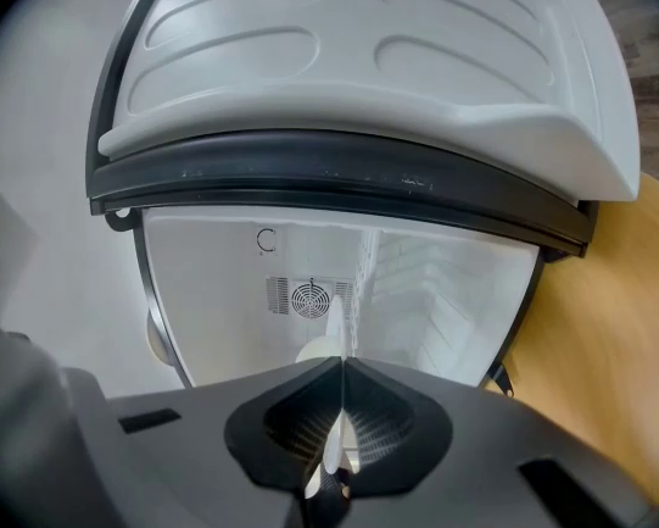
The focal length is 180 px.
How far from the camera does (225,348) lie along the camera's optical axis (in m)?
0.292

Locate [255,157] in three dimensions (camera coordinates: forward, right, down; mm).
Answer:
(78, -35, -50)

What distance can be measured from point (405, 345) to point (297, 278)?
0.303 metres

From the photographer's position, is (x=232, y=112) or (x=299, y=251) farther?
(x=299, y=251)

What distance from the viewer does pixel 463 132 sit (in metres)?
0.067

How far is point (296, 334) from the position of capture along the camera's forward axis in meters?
0.417

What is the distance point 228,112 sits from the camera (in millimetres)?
72

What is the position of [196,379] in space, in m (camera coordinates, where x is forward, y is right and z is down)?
(0.217, -0.201, 0.169)

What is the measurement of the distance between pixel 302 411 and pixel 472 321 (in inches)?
10.48

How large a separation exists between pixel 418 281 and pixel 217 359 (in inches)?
16.02

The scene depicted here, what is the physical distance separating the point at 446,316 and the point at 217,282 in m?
0.387

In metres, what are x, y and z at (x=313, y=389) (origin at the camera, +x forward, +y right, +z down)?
(0.076, -0.008, 0.058)

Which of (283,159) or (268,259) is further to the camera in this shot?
(268,259)

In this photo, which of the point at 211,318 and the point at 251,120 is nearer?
the point at 251,120

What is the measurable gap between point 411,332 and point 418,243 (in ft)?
0.699

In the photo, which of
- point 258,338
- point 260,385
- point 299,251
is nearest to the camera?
point 260,385

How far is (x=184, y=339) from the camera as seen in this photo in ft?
0.660

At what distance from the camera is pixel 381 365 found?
0.089m

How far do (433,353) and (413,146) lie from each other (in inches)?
14.28

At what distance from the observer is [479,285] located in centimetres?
21.3

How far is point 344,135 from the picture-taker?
7.3 cm

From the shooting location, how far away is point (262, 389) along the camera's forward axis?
6.5 cm

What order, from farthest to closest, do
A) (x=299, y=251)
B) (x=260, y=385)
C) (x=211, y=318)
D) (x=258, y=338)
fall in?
(x=258, y=338), (x=299, y=251), (x=211, y=318), (x=260, y=385)
